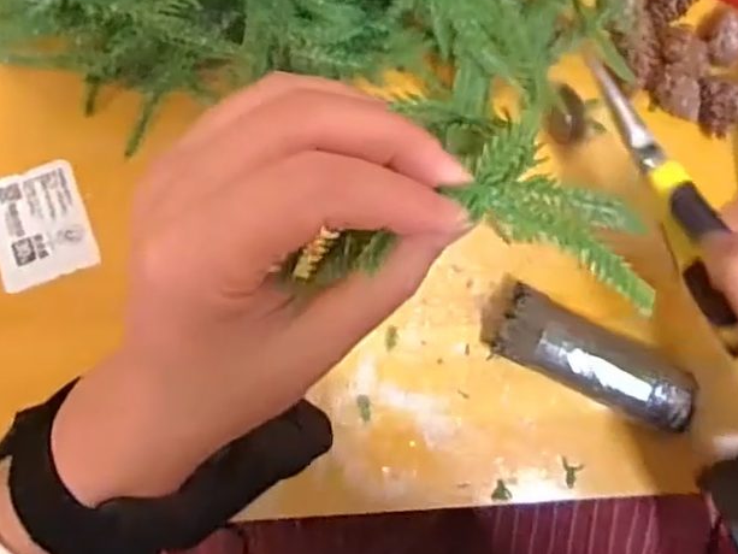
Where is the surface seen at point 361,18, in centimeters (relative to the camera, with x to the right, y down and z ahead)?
(-0.3, -13.4, 39.8)

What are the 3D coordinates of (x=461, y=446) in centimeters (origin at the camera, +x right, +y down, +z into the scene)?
(4.9, 8.9, 40.9)

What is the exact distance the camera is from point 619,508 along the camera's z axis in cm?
44.2

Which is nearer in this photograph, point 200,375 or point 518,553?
point 200,375

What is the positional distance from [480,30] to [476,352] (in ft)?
0.548

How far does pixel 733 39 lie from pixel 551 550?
1.025 feet

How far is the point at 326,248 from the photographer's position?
0.664 ft

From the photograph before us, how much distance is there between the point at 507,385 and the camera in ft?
1.354

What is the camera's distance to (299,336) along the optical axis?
20.1cm

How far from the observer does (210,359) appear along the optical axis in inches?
7.85

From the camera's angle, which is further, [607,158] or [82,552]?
[607,158]

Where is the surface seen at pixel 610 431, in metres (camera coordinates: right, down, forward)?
(0.131, 0.084, 0.412)

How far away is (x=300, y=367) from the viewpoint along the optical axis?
0.209 m

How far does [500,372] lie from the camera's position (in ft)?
1.355

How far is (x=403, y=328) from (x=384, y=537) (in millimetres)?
135

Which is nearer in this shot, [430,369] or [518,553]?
[430,369]

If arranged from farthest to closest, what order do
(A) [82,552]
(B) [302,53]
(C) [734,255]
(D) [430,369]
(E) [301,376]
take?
(D) [430,369] > (B) [302,53] > (C) [734,255] > (A) [82,552] > (E) [301,376]

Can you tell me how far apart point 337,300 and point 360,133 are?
1.69 inches

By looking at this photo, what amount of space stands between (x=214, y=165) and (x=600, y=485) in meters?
0.309

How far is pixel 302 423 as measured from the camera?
0.294m

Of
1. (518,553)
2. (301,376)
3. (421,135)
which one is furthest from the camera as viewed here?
(518,553)

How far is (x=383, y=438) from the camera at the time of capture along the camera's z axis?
40.8 cm

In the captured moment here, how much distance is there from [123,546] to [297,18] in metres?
0.236
